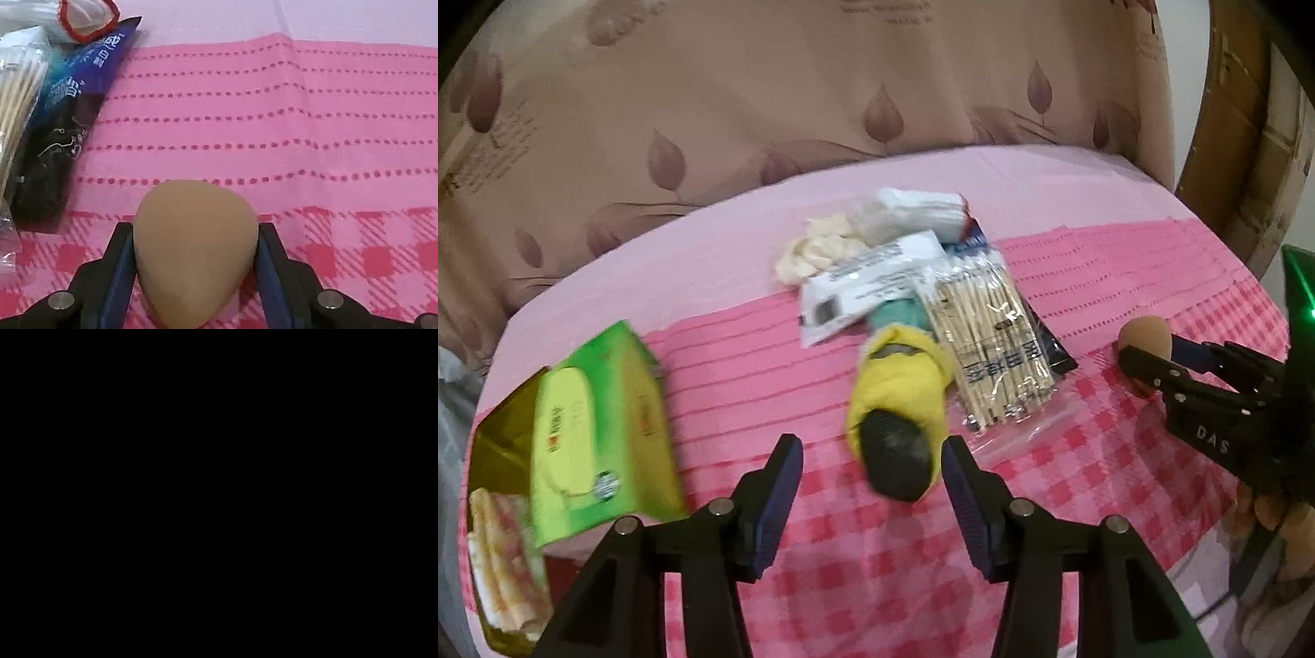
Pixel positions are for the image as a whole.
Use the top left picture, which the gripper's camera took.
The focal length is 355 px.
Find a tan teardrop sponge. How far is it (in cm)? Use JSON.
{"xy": [195, 257], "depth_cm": 9.8}
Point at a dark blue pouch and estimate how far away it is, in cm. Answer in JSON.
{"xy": [77, 97], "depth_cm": 18.4}
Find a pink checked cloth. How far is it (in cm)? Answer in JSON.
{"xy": [398, 154], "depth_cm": 15.3}
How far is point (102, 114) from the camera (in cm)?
19.6
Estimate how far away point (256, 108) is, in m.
0.185
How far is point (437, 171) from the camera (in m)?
0.143
